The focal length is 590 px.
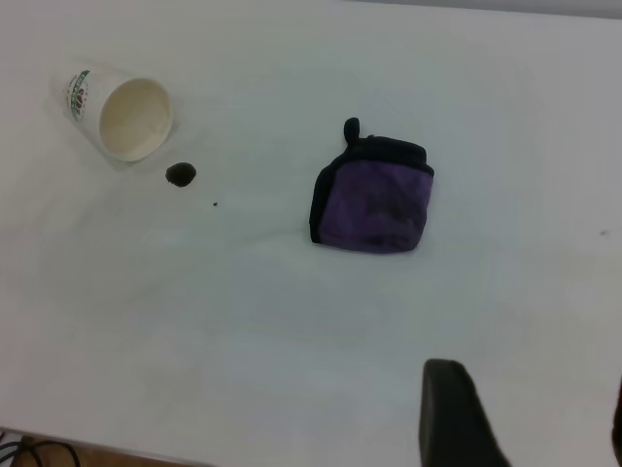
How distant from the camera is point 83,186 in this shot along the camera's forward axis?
2.003 feet

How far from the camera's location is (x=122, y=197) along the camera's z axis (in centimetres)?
60.0

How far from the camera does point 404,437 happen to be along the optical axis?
1.502 feet

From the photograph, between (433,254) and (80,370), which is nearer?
(80,370)

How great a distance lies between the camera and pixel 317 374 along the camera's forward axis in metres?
0.49

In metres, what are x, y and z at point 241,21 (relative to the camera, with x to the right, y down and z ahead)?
(-0.080, -0.269, 0.740)

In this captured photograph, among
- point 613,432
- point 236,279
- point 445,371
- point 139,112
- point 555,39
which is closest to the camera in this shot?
point 445,371

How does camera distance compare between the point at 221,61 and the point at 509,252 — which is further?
the point at 221,61

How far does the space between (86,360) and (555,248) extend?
426 millimetres

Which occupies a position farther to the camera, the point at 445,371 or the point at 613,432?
the point at 613,432

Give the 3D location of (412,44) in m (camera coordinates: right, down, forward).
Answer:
(0.126, -0.229, 0.701)

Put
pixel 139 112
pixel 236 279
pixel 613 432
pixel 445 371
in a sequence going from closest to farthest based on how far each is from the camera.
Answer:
pixel 445 371, pixel 613 432, pixel 236 279, pixel 139 112

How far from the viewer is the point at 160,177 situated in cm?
61.2

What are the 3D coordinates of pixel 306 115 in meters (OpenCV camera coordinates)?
(0.001, -0.135, 0.649)

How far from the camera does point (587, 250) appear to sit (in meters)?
0.54

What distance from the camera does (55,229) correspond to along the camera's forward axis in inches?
22.95

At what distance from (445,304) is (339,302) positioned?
0.302 feet

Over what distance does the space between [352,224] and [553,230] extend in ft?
0.61

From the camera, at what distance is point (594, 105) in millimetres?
634

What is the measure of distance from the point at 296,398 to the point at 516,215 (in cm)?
27.0

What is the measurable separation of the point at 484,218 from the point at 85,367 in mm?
383

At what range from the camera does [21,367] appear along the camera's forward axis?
50.6 cm

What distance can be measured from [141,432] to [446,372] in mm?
408
